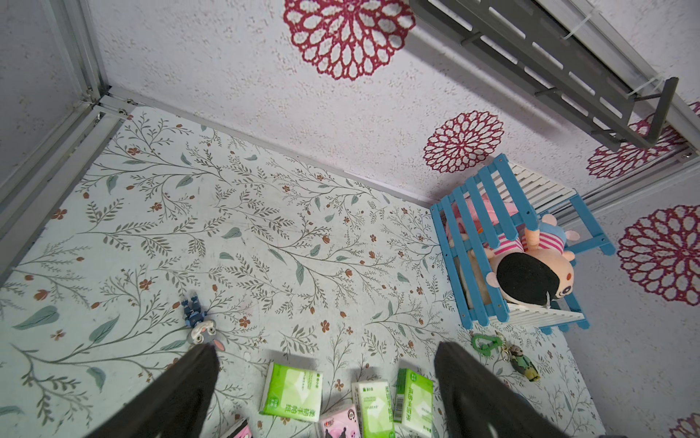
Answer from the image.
Comparing the spot at (521, 323) with the spot at (228, 80), the nearer to the camera is the spot at (228, 80).
The spot at (457, 217) is farther from the camera than the spot at (190, 333) by 31cm.
The depth at the spot at (201, 59) is 44cm.
